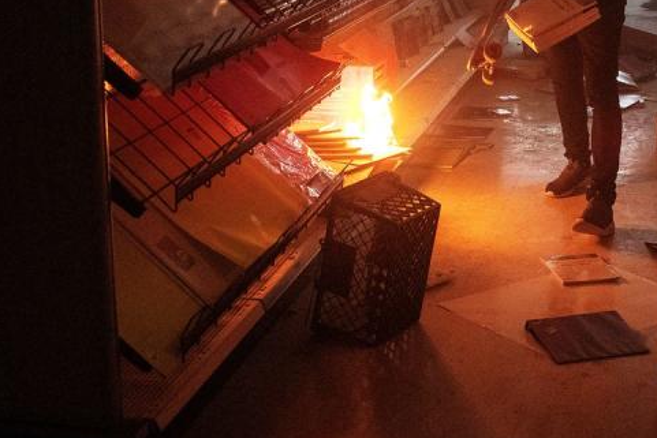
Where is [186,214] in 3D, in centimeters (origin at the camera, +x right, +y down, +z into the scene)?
(-39, -1, 346)

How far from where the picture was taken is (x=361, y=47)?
5.67 meters

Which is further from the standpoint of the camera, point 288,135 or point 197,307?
point 288,135

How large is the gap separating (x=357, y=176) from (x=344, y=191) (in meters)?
0.75

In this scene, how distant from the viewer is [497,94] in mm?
7375

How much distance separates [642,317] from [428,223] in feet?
2.69

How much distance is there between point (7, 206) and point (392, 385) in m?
1.33

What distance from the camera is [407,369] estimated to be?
3.69 meters

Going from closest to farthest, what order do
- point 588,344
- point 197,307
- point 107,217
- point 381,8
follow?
point 107,217 → point 197,307 → point 588,344 → point 381,8

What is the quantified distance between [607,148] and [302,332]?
1596mm

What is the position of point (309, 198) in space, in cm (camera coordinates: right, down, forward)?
(-6, -7, 401)

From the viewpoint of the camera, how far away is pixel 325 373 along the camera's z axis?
3.68 m

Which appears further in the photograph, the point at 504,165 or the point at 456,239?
the point at 504,165

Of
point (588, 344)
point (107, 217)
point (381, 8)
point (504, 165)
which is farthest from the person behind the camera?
point (504, 165)

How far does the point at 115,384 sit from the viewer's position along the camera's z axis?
2781 mm

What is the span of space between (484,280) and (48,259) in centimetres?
202

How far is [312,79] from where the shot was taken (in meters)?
3.90

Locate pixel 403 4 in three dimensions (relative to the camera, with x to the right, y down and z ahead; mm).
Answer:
(356, -1025, 5825)

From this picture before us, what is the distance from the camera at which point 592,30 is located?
469 cm

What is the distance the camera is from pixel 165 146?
327cm

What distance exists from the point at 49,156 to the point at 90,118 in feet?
0.44

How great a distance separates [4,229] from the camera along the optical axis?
2.75m
